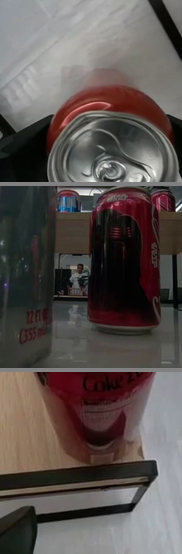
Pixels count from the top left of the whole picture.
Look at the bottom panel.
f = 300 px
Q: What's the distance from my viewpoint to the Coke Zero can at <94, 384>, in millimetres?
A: roughly 134 millimetres
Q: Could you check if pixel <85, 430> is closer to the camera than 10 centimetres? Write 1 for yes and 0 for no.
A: 0
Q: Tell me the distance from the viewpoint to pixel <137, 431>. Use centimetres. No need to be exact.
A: roughly 21 centimetres
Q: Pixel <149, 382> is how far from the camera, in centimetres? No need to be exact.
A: roughly 15 centimetres
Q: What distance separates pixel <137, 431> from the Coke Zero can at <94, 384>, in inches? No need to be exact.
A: roughly 3 inches
